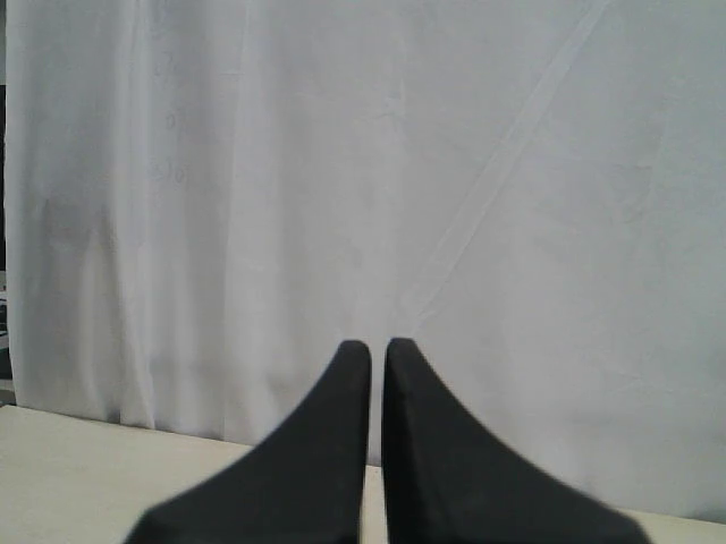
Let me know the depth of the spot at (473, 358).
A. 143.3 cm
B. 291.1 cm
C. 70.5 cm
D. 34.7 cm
C
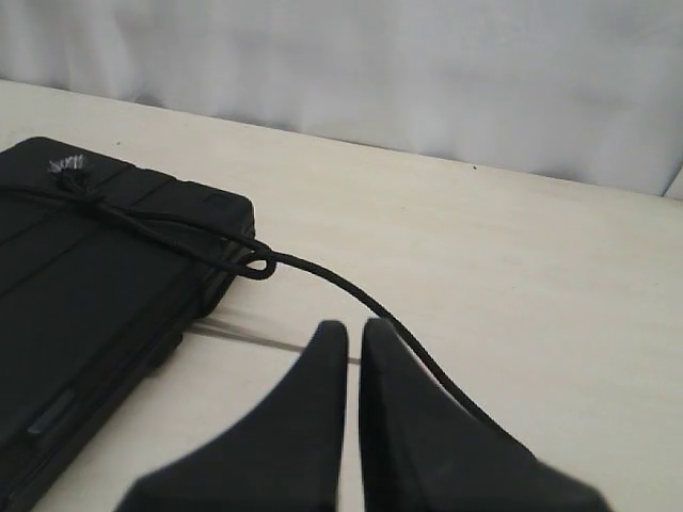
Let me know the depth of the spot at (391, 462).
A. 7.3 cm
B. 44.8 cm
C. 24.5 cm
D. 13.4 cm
A
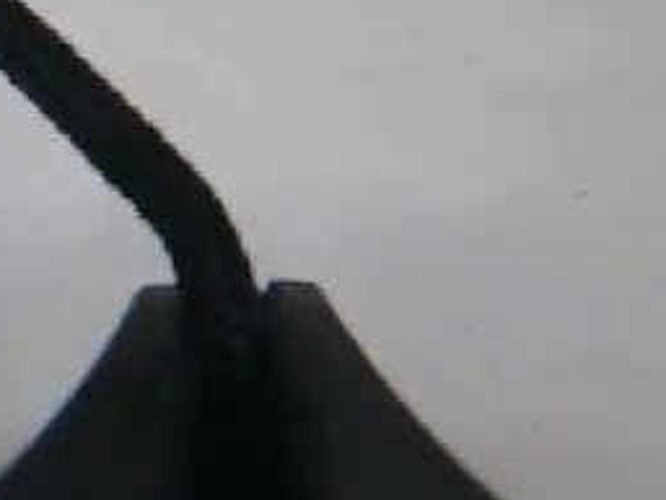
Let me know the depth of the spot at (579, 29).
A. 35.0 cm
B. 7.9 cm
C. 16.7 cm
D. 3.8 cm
A
